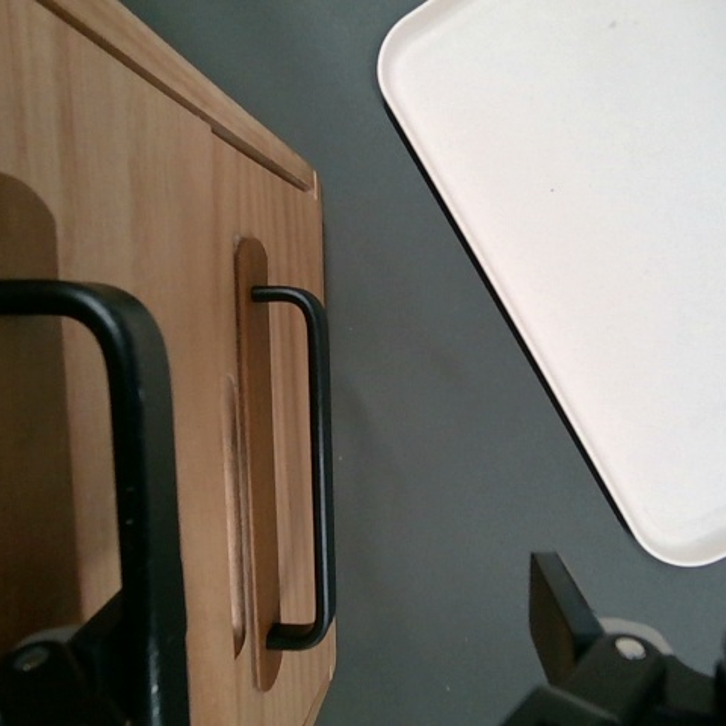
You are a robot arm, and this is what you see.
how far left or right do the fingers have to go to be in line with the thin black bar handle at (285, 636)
0.039 meters left.

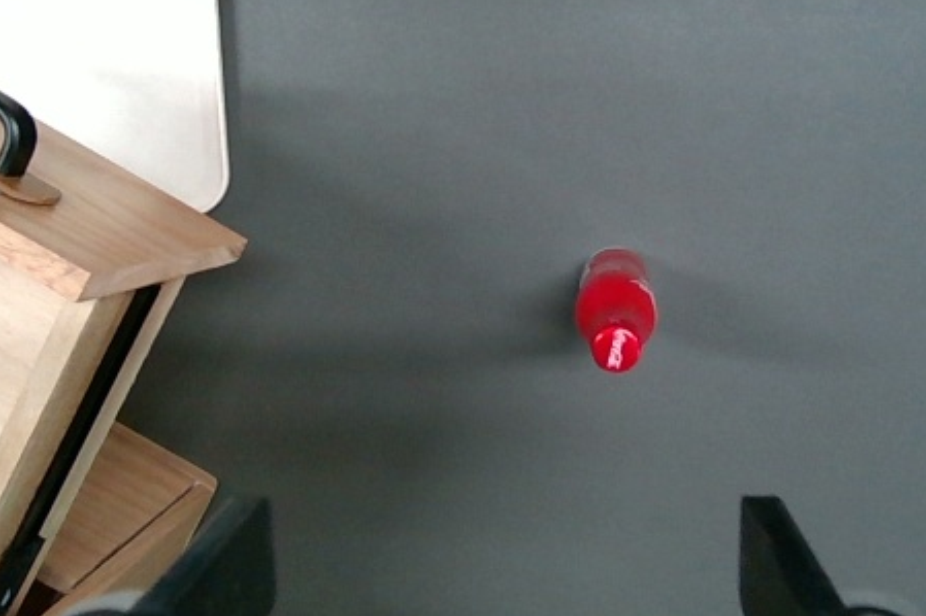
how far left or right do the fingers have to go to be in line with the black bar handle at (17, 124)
0.232 meters left.

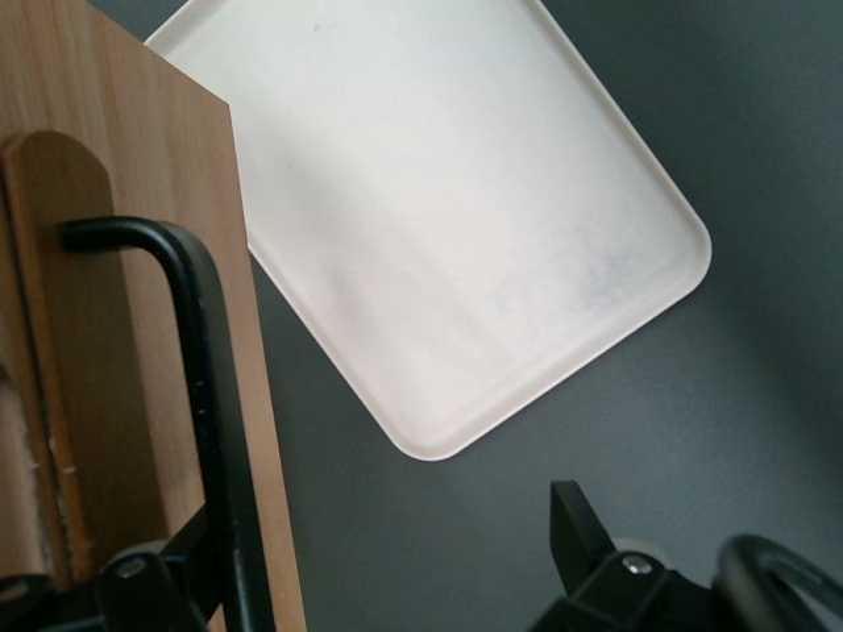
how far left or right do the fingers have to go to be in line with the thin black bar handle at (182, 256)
0.046 meters left.

